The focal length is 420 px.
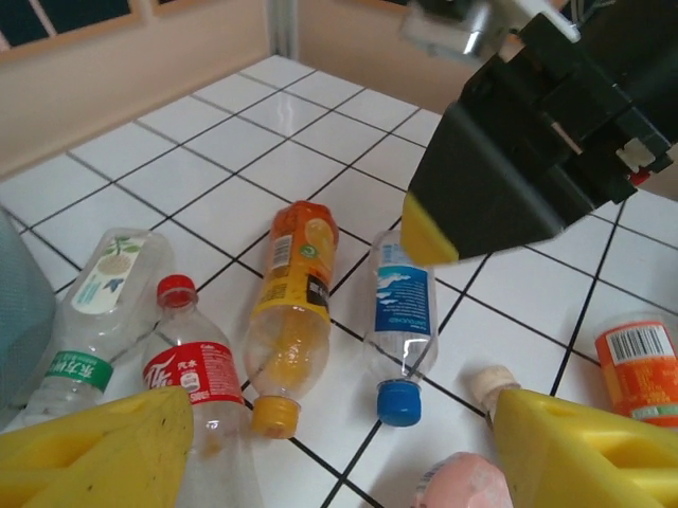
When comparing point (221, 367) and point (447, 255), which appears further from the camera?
point (221, 367)

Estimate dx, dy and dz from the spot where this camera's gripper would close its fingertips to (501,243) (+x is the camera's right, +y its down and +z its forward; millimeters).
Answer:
(57, -39, 55)

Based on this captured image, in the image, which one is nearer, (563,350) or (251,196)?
(563,350)

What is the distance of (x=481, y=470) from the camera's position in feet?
0.758

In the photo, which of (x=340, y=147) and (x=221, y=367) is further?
(x=340, y=147)

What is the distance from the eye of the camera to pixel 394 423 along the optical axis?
0.288 meters

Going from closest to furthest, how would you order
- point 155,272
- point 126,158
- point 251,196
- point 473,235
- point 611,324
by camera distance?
1. point 473,235
2. point 155,272
3. point 611,324
4. point 251,196
5. point 126,158

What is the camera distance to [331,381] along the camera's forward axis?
0.332 m

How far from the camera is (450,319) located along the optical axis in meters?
0.377

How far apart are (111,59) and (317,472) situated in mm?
574

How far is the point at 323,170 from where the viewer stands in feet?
1.704

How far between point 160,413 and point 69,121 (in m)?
0.605

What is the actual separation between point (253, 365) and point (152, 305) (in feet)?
0.376

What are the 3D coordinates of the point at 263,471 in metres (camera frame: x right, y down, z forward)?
(-0.051, 0.148, 0.286)

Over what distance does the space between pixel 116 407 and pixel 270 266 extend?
268mm

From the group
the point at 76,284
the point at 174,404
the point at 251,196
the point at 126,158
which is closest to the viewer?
the point at 174,404

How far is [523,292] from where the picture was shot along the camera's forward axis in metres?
0.401

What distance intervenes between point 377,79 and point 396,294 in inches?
20.62

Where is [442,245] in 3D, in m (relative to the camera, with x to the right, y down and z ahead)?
(0.041, -0.004, 0.163)

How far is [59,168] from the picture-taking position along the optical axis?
0.503 m

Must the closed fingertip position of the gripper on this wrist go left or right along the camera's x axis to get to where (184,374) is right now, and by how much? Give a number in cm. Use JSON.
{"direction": "left", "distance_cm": 9.8}

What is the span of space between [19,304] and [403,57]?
2.026 feet

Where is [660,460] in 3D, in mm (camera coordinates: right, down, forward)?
(51, 32, 65)

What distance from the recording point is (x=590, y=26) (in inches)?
5.90

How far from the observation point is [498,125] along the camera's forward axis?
0.148m

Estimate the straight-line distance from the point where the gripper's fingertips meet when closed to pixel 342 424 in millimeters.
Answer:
234

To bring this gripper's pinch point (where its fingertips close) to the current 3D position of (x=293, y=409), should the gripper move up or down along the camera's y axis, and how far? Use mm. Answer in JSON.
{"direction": "down", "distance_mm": 66}
